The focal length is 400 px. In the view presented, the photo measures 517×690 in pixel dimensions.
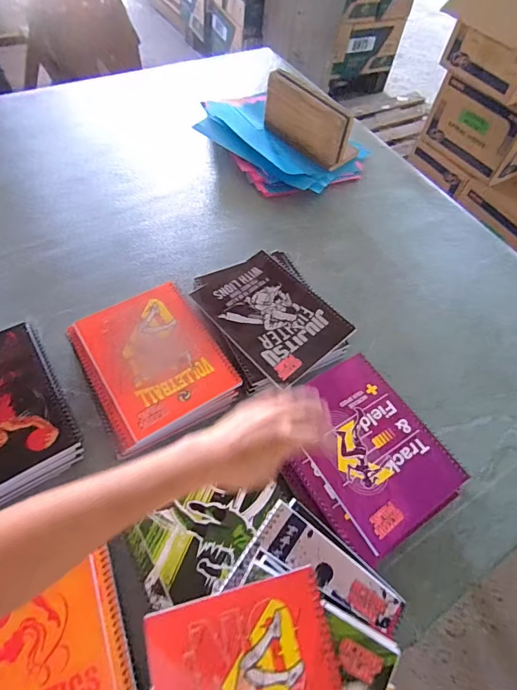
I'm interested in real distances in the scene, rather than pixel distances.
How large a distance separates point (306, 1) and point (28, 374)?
2402 mm

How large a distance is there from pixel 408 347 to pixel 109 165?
67.4cm

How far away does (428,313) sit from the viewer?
65.4 cm

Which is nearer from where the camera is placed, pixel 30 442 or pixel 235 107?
pixel 30 442

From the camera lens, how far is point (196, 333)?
548mm

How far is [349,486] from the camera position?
0.450 m

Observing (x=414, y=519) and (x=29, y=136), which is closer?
(x=414, y=519)

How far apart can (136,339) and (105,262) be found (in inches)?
8.16

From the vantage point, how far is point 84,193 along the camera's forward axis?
2.474 ft

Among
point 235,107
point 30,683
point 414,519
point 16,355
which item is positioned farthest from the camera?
point 235,107

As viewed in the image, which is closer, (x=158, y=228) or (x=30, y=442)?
(x=30, y=442)

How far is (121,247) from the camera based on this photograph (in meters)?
0.685

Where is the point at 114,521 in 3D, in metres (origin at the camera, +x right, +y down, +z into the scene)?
(-0.112, 0.136, 0.312)

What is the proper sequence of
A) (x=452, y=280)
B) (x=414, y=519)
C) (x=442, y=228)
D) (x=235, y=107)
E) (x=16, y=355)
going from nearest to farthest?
(x=414, y=519), (x=16, y=355), (x=452, y=280), (x=442, y=228), (x=235, y=107)

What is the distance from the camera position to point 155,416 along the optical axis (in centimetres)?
48.6

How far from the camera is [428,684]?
3.755 feet

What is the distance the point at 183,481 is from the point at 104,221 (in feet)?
1.819

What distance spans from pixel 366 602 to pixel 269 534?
4.35 inches

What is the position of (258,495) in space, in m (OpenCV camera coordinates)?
(0.000, 0.167, 0.445)

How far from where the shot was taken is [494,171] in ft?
5.401

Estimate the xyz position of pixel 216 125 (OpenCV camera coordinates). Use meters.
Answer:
(-0.091, -0.469, 0.842)

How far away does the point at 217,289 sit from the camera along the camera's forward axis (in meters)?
0.584

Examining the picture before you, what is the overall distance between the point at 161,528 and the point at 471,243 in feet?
2.422
